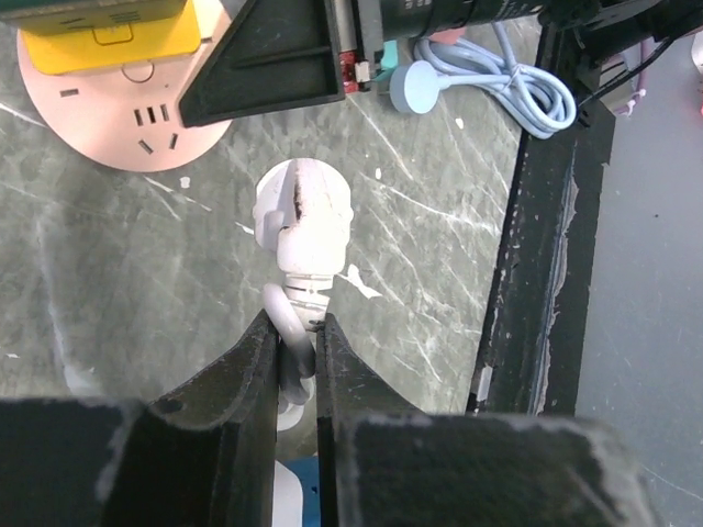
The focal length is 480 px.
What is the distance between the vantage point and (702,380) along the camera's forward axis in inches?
22.66

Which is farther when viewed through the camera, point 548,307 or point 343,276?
point 548,307

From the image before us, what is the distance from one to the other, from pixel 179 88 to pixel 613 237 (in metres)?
0.458

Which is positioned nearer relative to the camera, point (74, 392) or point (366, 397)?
point (366, 397)

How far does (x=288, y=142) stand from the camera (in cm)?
31.4

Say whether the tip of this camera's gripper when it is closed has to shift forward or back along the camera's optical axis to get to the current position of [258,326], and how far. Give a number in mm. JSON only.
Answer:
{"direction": "back", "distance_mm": 23}

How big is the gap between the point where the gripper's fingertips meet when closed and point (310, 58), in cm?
14.3

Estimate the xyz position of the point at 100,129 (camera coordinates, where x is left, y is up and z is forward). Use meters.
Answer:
(0.126, 0.067, 0.229)

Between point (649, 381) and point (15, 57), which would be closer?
point (15, 57)

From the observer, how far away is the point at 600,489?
32 millimetres

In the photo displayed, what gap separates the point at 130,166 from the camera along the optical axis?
242 millimetres

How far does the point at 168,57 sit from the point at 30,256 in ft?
0.388

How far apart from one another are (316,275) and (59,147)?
0.623 ft

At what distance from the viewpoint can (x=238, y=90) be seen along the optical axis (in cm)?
22.8

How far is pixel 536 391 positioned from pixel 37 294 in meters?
0.373

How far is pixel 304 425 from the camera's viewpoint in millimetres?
292

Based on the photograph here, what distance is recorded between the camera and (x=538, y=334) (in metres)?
0.424

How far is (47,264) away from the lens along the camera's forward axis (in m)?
0.227

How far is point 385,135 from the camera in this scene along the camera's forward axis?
0.361 m

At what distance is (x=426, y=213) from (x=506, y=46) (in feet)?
0.538

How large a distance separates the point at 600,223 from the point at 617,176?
7.4 cm

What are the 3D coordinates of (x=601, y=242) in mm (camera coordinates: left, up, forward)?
(-253, 22, 495)

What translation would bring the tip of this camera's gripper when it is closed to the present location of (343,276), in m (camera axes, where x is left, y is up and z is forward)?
(-0.009, 0.010, 0.175)

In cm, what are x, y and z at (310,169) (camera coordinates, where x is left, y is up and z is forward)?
(1.2, 2.6, 13.2)

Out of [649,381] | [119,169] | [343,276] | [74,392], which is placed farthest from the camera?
[649,381]

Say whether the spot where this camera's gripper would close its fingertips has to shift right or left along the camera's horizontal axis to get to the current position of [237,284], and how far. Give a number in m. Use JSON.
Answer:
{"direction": "left", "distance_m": 0.053}

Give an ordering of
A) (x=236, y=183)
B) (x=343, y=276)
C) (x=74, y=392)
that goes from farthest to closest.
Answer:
(x=343, y=276) > (x=236, y=183) > (x=74, y=392)
